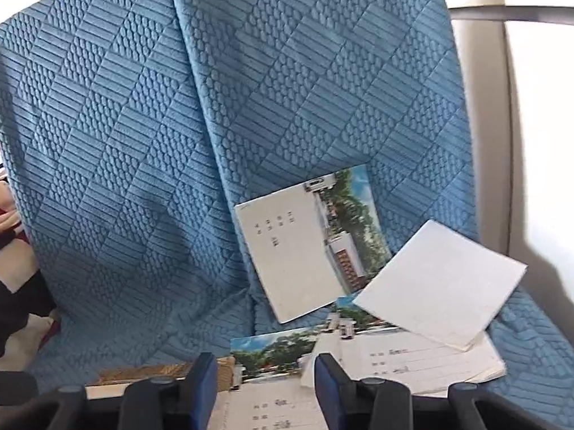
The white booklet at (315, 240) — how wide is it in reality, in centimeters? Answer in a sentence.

The span of the white booklet at (315, 240) from edge to edge is 18.0 centimeters.

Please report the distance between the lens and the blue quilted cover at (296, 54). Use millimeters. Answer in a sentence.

Measured from the camera, the blue quilted cover at (296, 54) is 475 millimeters away.

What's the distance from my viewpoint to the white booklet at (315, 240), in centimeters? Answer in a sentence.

Looking through the camera, the white booklet at (315, 240) is about 55.3 centimeters away.

